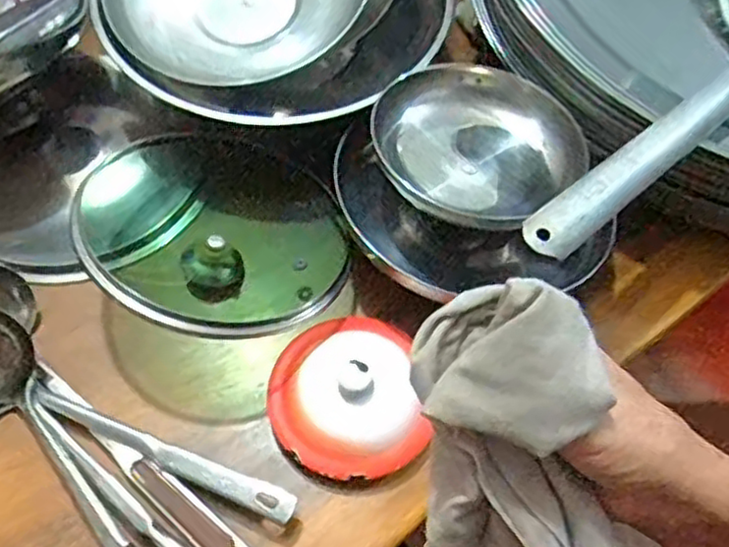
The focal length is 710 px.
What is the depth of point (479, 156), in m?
0.446
